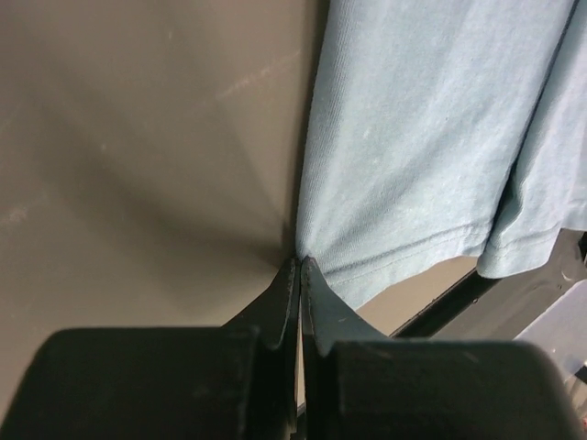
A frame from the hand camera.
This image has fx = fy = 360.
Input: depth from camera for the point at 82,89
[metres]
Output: Approx. 0.084 metres
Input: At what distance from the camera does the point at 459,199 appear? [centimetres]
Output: Approx. 17.7 centimetres
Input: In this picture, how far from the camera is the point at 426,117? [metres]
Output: Approx. 0.140 metres
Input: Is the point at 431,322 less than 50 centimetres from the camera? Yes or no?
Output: Yes
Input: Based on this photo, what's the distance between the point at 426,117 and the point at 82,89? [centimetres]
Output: Approx. 11.6 centimetres
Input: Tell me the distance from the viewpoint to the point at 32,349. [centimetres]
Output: Approx. 11.1 centimetres
